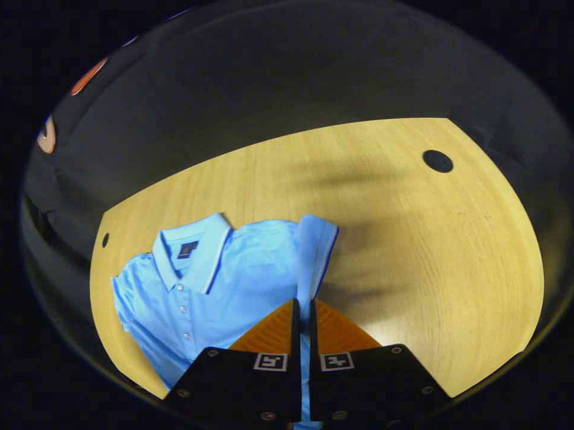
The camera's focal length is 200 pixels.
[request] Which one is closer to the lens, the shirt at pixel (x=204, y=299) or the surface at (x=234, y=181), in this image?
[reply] That would be the shirt at pixel (x=204, y=299).
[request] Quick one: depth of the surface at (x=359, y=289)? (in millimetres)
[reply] 175 mm from the camera.
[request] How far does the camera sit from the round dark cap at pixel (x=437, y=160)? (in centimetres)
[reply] Estimated at 21.9 cm.
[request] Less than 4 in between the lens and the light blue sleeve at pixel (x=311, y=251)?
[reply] Nope.
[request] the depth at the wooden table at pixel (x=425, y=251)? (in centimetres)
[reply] Roughly 16.9 cm from the viewpoint.
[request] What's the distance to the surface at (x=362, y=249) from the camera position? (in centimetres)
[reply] Looks like 19.7 cm.
